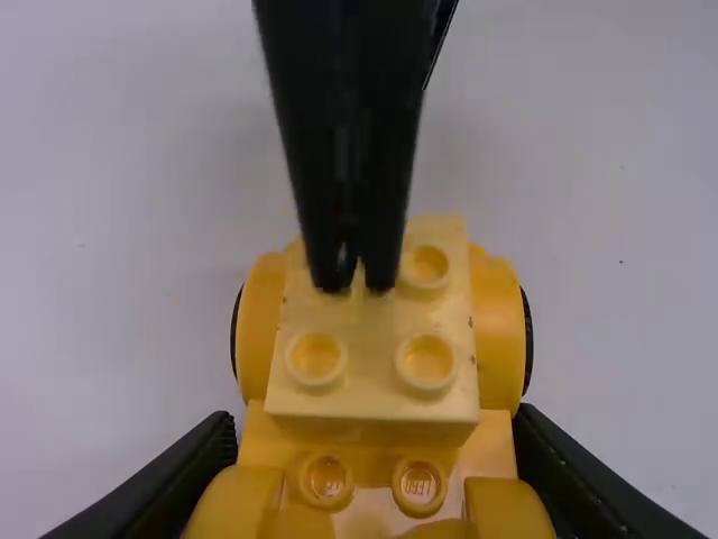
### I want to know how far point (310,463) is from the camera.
3.0 in or so.

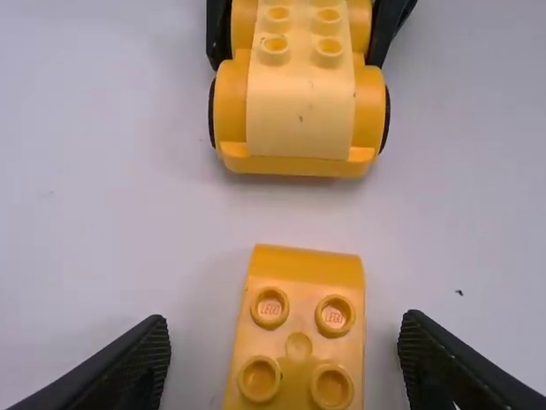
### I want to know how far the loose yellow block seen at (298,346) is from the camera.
3.2 in or so.

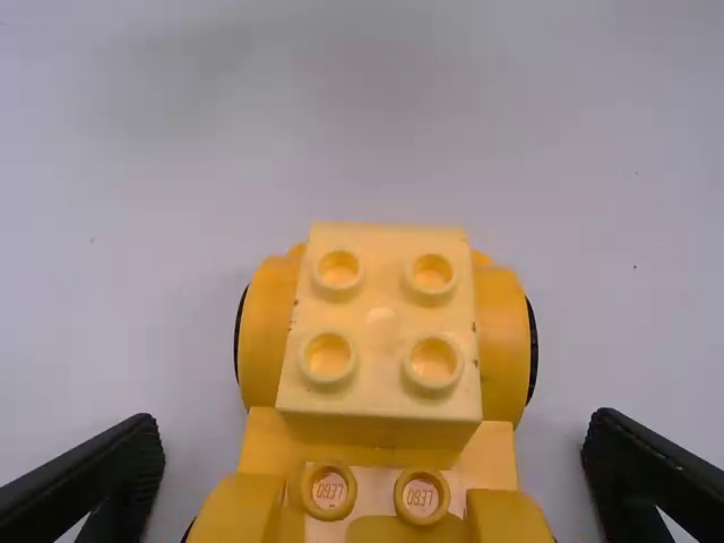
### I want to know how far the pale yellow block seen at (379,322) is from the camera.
3.0 in or so.

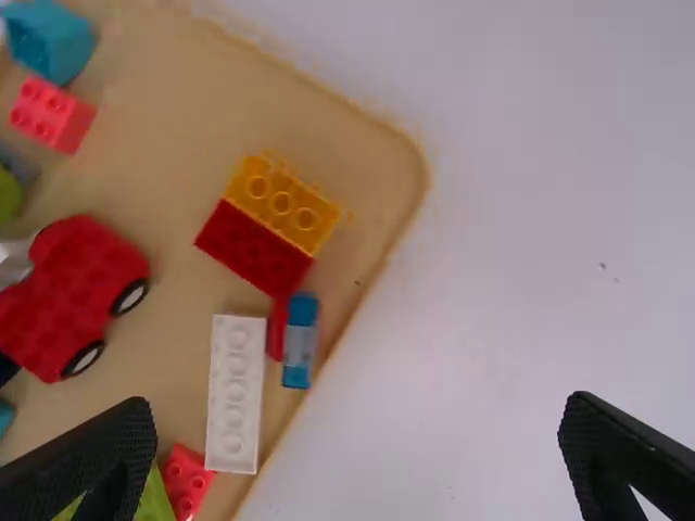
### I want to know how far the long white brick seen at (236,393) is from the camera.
10.1 in or so.

